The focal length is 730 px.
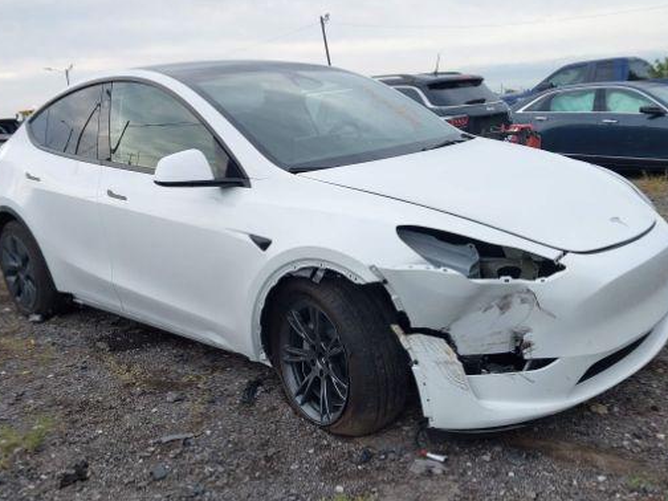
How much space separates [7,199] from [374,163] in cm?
287

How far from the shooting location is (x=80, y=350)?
457 cm

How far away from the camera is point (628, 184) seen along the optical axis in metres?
3.85

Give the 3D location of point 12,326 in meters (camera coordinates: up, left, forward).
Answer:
(-0.54, 2.27, 5.12)

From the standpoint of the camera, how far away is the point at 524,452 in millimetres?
3039

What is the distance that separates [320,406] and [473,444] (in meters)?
0.70

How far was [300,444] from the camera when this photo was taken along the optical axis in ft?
10.6

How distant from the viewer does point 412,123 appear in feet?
13.8

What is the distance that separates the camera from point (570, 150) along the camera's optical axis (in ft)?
33.8

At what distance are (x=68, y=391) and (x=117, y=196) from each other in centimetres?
111

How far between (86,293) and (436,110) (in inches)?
255

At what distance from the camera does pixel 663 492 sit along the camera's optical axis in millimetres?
2710

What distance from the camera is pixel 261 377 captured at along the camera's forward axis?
394 cm

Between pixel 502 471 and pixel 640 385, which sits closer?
pixel 502 471

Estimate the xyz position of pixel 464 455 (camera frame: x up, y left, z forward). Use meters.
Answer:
(-0.86, -0.55, 3.05)

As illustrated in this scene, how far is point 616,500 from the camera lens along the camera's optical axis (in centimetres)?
268

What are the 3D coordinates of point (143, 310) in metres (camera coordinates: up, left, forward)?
(-0.34, 1.06, 4.05)

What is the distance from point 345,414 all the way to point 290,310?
51cm

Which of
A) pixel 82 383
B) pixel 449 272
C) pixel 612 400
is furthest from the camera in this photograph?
pixel 82 383

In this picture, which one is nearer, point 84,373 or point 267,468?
point 267,468

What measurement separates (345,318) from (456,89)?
8006mm

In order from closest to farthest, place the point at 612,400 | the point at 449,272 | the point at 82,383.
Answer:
the point at 449,272
the point at 612,400
the point at 82,383

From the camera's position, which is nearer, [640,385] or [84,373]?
[640,385]
